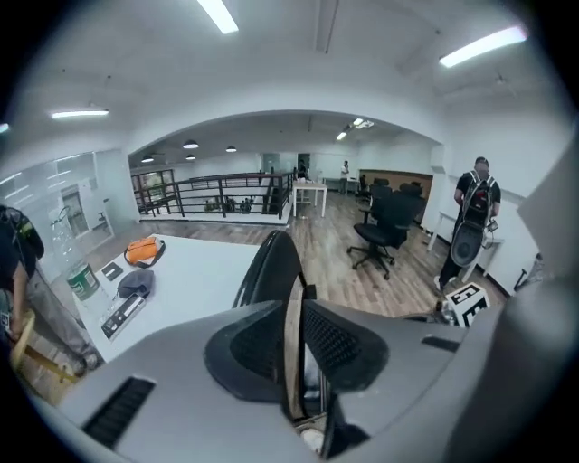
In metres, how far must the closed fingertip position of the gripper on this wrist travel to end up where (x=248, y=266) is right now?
0.427

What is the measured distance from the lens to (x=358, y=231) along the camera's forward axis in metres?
1.567

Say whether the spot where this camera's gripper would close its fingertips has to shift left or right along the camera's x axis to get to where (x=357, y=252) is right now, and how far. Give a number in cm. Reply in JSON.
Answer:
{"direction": "right", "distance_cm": 99.7}

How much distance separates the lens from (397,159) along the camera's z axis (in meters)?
3.591

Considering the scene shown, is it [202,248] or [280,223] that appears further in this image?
[280,223]

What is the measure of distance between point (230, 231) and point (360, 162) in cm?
603.7

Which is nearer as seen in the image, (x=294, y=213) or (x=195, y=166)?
(x=294, y=213)

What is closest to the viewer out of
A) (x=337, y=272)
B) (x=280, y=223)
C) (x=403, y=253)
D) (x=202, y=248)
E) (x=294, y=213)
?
(x=202, y=248)

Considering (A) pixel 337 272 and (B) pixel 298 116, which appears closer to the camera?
(A) pixel 337 272

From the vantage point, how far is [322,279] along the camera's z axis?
1444mm

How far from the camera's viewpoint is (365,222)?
176.0 centimetres

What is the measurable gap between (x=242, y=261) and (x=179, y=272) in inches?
10.15

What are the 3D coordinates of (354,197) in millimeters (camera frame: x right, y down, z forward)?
(2994, -1656, 6030)

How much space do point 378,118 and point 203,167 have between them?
5.875 metres

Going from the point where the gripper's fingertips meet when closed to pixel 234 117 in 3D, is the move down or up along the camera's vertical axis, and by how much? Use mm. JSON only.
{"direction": "up", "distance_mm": 2314}

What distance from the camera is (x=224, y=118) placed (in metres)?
2.110

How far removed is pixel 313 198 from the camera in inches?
205.67

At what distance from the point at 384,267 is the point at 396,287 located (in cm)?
28.2

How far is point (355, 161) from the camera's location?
5189 mm

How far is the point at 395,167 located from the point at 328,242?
4.110 m

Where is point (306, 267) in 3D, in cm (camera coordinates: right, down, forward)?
(18.8, 42.8, 164.1)

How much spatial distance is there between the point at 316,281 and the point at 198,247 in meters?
1.192

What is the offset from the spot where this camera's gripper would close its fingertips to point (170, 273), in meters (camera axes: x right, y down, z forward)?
(-0.482, 0.109, 0.314)

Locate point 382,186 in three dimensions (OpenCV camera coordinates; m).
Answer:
(1.821, -0.915, 2.359)

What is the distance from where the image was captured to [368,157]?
507.9cm

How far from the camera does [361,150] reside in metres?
5.143

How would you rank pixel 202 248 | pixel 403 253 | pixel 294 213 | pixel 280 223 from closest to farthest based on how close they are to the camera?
pixel 202 248 → pixel 403 253 → pixel 280 223 → pixel 294 213
